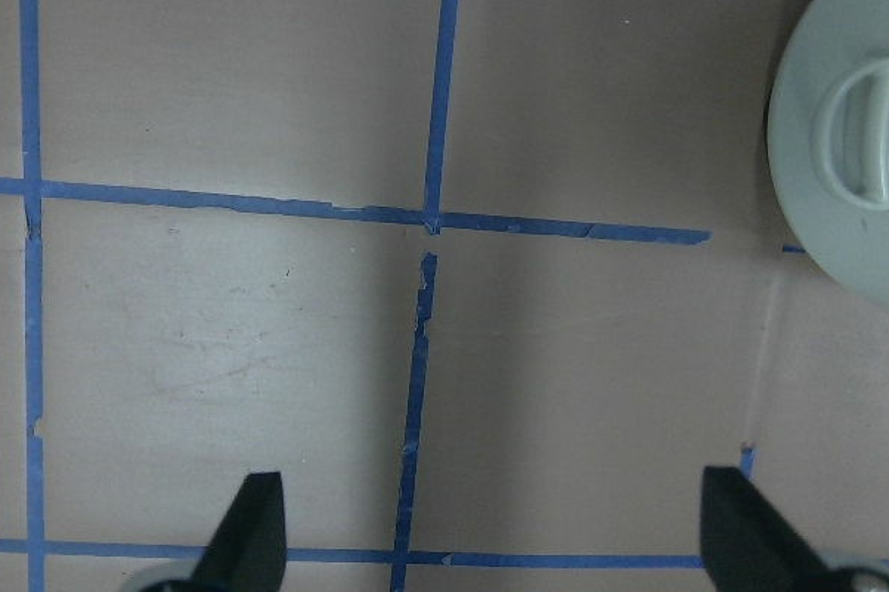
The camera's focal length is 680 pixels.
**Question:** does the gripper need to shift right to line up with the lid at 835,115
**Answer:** Yes.

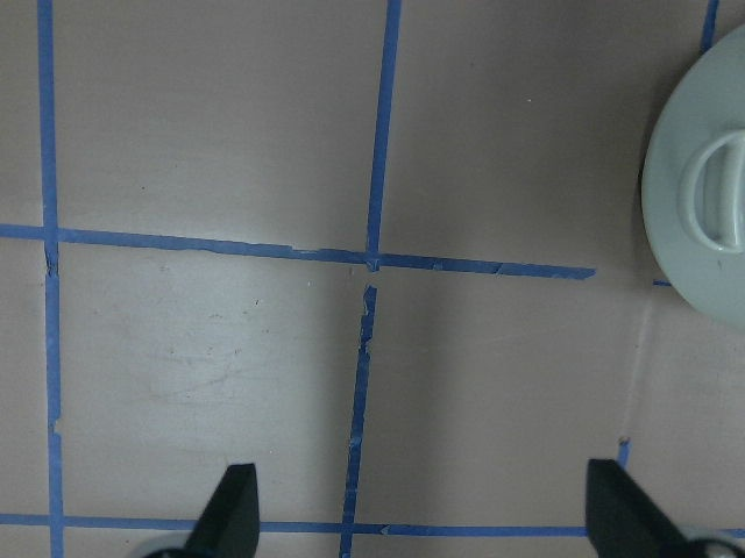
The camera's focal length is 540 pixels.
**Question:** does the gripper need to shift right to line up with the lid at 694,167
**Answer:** Yes.

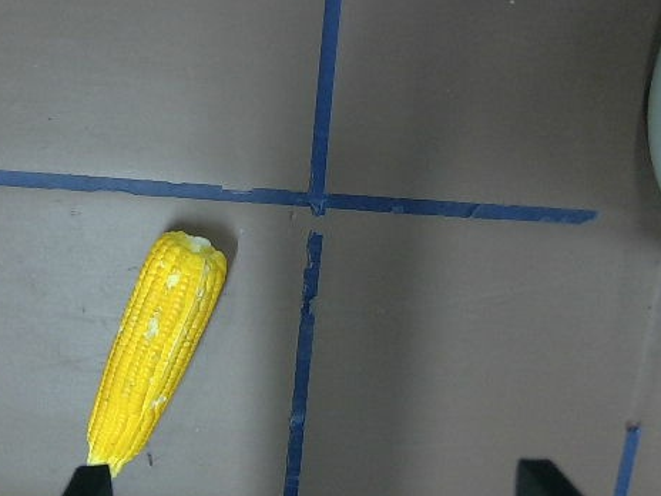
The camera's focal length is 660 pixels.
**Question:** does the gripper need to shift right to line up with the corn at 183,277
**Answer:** No.

